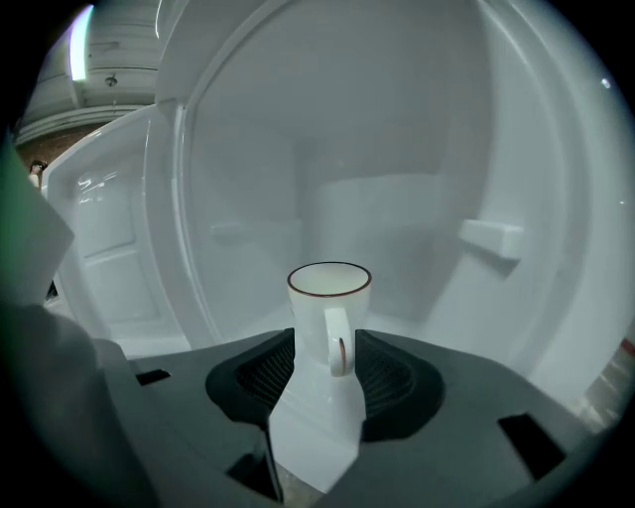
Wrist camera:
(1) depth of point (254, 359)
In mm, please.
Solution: 56
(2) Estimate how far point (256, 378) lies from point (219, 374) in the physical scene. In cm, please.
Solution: 1.9
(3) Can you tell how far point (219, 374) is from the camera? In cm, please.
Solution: 4.5
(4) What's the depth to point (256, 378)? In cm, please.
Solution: 5.7
